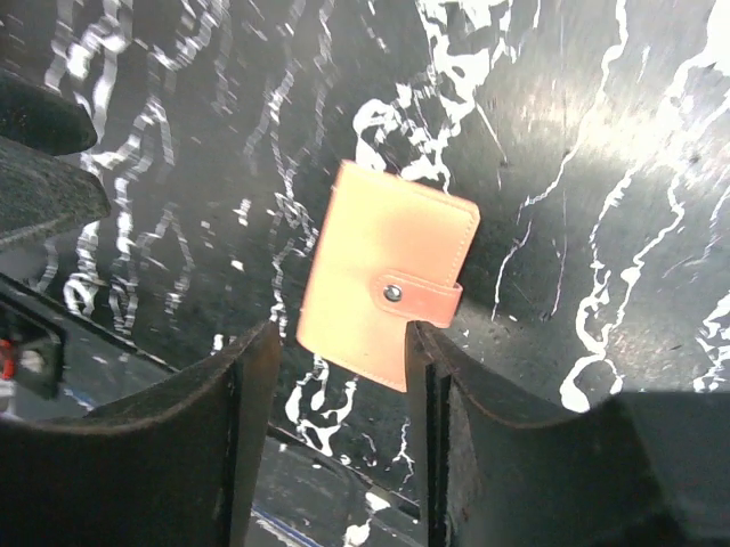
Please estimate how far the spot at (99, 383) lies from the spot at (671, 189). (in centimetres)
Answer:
41.0
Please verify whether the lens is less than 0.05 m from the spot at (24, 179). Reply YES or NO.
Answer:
NO
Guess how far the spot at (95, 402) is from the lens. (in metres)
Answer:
0.371
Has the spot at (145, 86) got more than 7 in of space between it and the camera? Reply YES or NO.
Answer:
YES
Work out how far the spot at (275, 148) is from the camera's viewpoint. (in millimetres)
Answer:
259
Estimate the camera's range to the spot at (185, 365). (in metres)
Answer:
0.321
